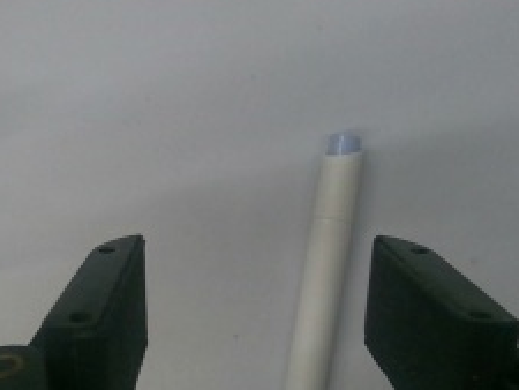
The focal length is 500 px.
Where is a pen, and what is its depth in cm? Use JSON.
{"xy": [314, 312], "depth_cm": 16.1}
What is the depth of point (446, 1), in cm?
16.2
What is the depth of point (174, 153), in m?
0.184
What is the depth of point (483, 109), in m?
0.155
